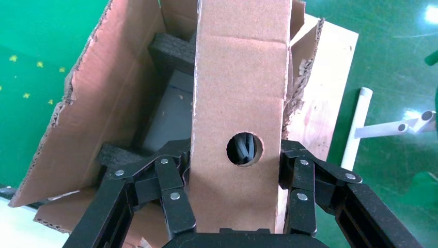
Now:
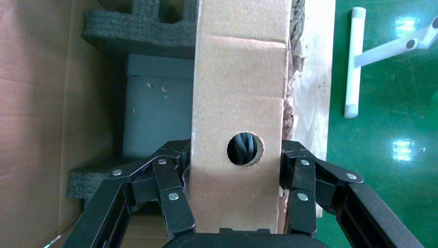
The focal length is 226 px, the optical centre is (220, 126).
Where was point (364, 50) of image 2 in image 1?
[365, 125]
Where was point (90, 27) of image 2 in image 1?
[156, 43]
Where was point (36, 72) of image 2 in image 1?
[116, 62]
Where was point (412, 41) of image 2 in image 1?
[403, 125]
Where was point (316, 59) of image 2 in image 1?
[322, 121]
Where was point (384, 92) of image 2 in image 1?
[378, 167]
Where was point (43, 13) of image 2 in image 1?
[135, 26]
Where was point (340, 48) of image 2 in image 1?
[345, 117]
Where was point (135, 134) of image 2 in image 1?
[158, 132]
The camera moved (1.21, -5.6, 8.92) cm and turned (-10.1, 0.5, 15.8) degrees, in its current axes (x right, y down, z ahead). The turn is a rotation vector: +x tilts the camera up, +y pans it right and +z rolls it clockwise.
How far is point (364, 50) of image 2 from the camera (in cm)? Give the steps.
In image 1: (365, 125)
Lens distortion: small
With the camera's turn undone = (365, 125) rotated by (10.1, -0.5, -15.8) degrees = (355, 45)
Parallax in x = 355 - 364 = -9 px, too small to triangulate
Depth ≈ 110.1 cm
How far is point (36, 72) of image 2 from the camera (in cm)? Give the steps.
In image 1: (116, 62)
Lens distortion: small
With the camera's turn undone = (116, 62) rotated by (10.1, -0.5, -15.8) degrees = (88, 50)
Parallax in x = 88 - 36 = 52 px
Pixels from centre = 88 - 220 = -132 px
Depth = (focal length * move right - pixels from centre * move ahead) / parallax = (226 * 1.21 - (-132) * 8.92) / 52 = (273.46 - (-1177.44)) / 52 = 1450.9 / 52 = 27.9 cm
